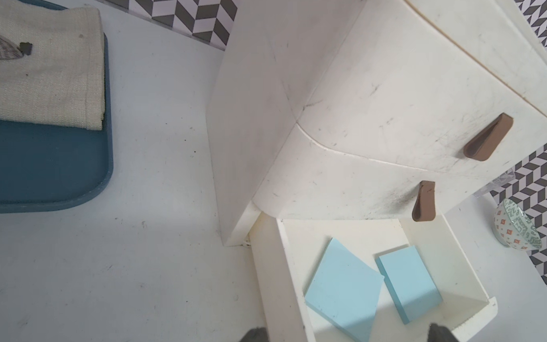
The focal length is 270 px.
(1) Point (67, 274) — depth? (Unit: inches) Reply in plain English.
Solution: Point (67, 274) has a depth from the camera of 8.5 in.
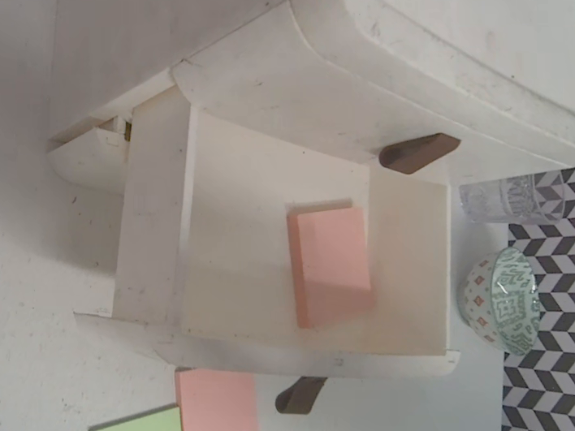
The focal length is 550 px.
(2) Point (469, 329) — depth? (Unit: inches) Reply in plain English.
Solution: Point (469, 329) has a depth from the camera of 31.2 in.
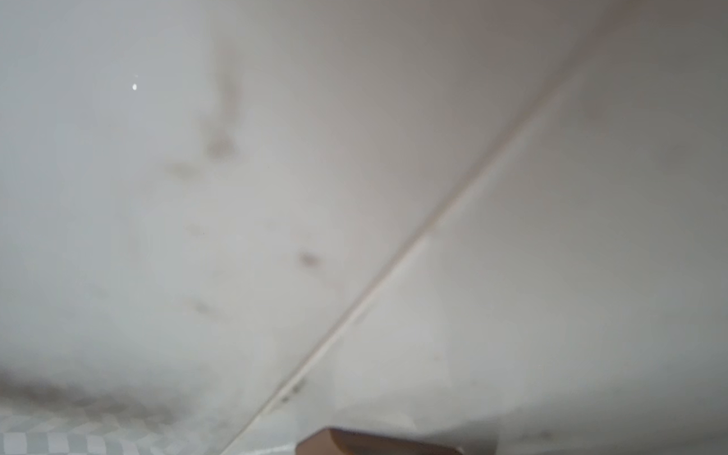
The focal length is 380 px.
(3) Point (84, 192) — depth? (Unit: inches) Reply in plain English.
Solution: Point (84, 192) has a depth from the camera of 1.5 in.
